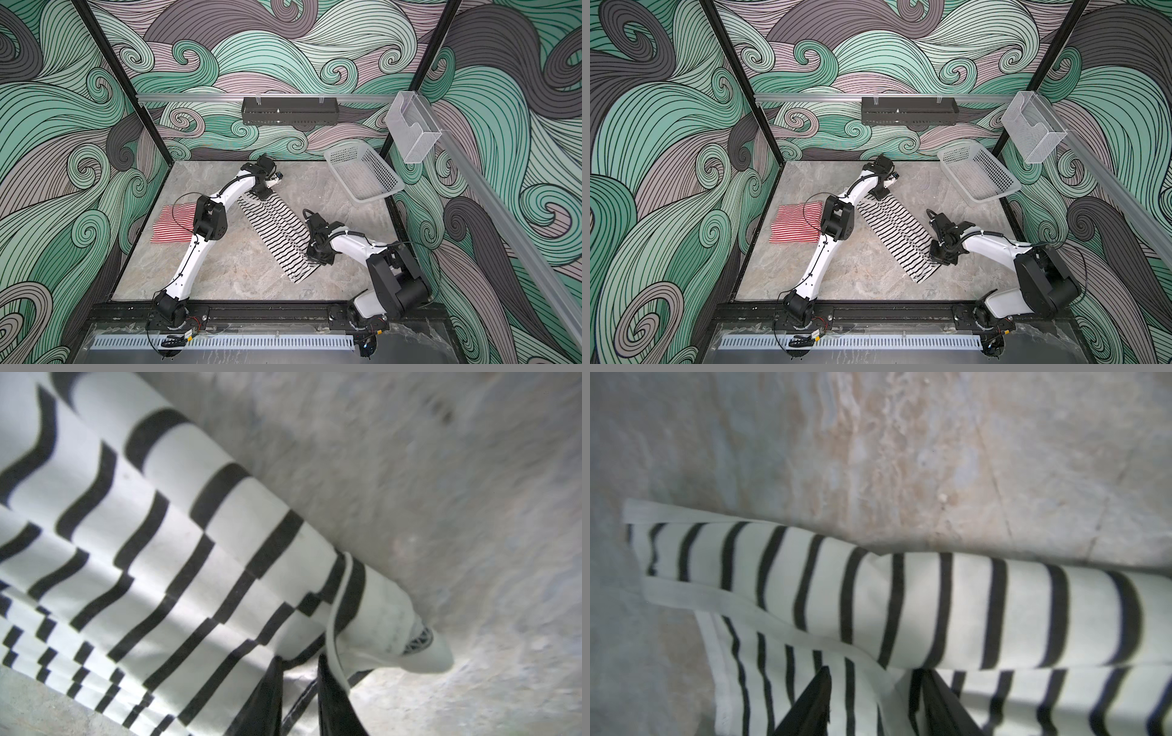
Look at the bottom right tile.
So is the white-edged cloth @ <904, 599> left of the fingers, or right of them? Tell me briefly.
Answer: Looks like right.
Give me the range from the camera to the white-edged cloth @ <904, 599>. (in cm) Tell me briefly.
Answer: I'd estimate 8.3 centimeters.
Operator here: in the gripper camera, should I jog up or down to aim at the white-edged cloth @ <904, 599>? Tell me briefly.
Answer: Go up to aim at the white-edged cloth @ <904, 599>.
